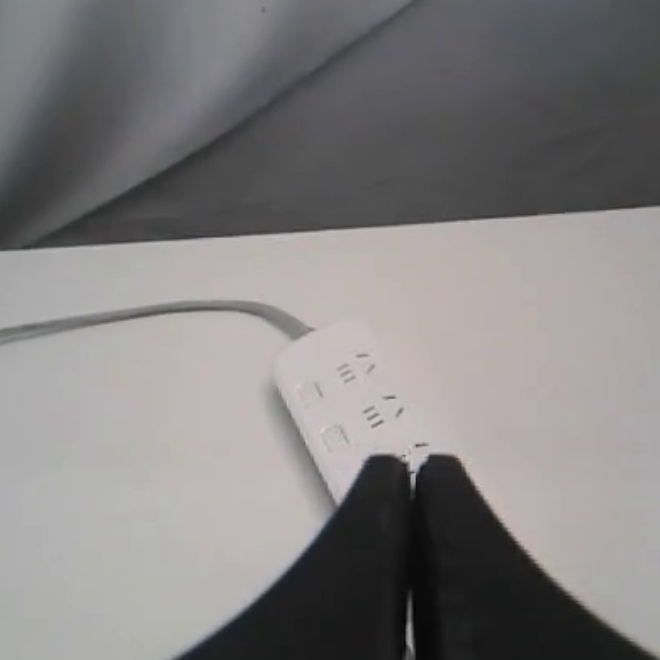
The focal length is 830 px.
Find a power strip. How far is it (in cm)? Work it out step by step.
Pixel: (352, 409)
Edge pixels: (302, 434), (399, 384)
Apparent span = sqrt((399 - 302)**2 + (434 - 384)**2) = 109 px
Actual span ~ 6.4 cm
Distance from the camera = focal length * actual span / apparent span = 830 * 6.4 / 109 = 48.7 cm
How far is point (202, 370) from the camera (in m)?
0.593
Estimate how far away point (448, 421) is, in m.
0.506
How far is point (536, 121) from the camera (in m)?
0.883
